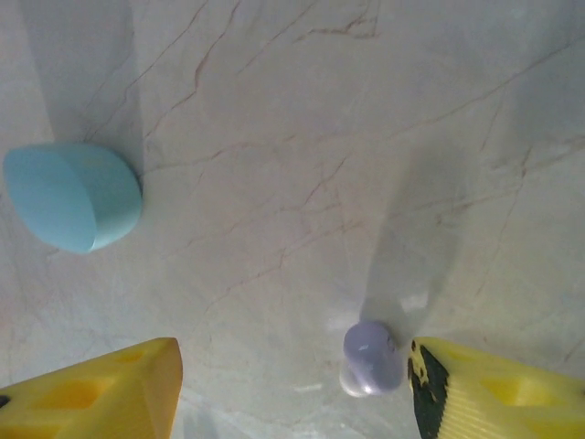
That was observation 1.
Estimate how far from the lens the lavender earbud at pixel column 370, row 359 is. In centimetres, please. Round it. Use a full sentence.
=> The distance from the camera to the lavender earbud at pixel column 370, row 359 comes out to 10 centimetres.
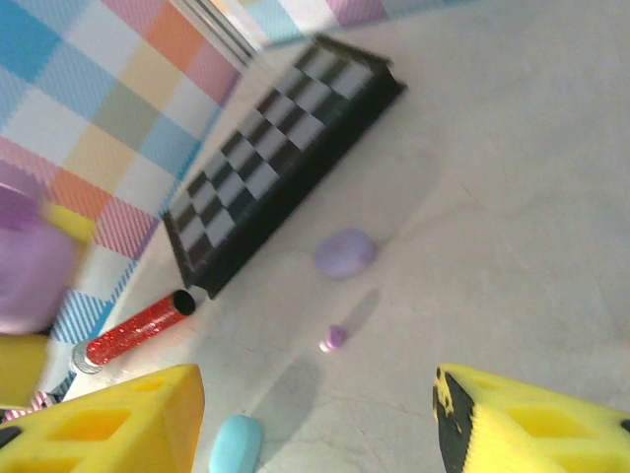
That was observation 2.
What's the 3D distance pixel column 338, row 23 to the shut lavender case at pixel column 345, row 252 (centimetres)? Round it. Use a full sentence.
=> The distance from pixel column 338, row 23 to the shut lavender case at pixel column 345, row 252 is 43 centimetres.
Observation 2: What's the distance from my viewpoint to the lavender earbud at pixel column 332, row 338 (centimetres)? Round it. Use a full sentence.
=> Seen from the camera, the lavender earbud at pixel column 332, row 338 lies at a depth of 35 centimetres.
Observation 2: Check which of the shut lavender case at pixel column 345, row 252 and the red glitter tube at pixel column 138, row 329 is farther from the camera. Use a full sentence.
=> Comparing the shut lavender case at pixel column 345, row 252 with the red glitter tube at pixel column 138, row 329, the object at greater depth is the red glitter tube.
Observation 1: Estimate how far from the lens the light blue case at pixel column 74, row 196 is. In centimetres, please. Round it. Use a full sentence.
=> The light blue case at pixel column 74, row 196 appears at a camera distance of 12 centimetres.
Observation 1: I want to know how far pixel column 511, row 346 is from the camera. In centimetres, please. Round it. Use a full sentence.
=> Pixel column 511, row 346 has a depth from the camera of 9 centimetres.
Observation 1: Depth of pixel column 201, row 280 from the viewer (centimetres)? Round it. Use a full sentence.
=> Judging by eye, pixel column 201, row 280 is 15 centimetres from the camera.
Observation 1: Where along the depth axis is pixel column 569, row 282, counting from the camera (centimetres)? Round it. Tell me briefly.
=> The depth of pixel column 569, row 282 is 8 centimetres.
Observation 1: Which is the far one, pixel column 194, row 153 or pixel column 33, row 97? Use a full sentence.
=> Of the two, pixel column 194, row 153 and pixel column 33, row 97, the farther is pixel column 33, row 97.
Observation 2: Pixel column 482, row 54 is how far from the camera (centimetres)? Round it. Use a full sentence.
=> The picture puts pixel column 482, row 54 at a depth of 41 centimetres.
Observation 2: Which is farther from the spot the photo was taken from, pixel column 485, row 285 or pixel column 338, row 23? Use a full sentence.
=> Checking pixel column 485, row 285 against pixel column 338, row 23, the farther from the camera turns out to be pixel column 338, row 23.
